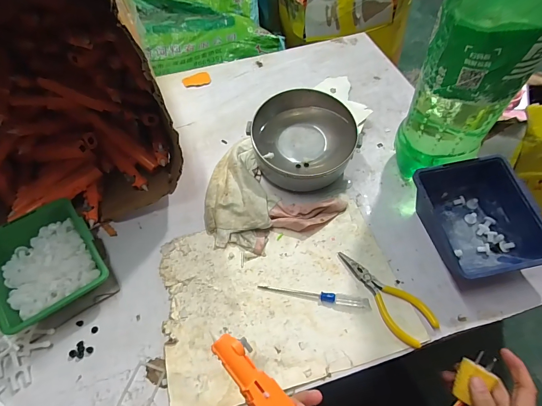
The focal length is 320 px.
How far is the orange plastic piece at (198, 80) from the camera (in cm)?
62.4
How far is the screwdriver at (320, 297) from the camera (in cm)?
37.5
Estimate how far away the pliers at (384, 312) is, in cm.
37.5
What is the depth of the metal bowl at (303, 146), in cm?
47.0
